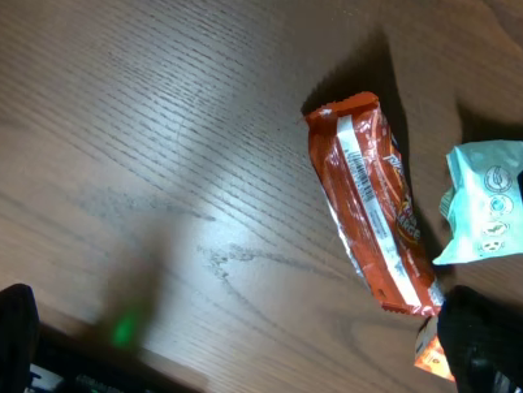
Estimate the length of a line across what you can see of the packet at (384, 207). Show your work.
True size ≈ 4.7 cm
Opposite edges: (337, 225), (411, 197)
Apparent size = sqrt((411 - 337)^2 + (225 - 197)^2) = 79 px
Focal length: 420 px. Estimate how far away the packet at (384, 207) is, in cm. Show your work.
Distance = focal length * true size / apparent size = 420 * 4.7 / 79 = 25.0 cm
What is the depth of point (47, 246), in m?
0.339
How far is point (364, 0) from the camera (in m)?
0.224
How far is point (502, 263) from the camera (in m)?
0.288
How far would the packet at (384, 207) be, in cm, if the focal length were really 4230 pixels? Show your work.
Distance = focal length * true size / apparent size = 4230 * 4.7 / 79 = 251.7 cm
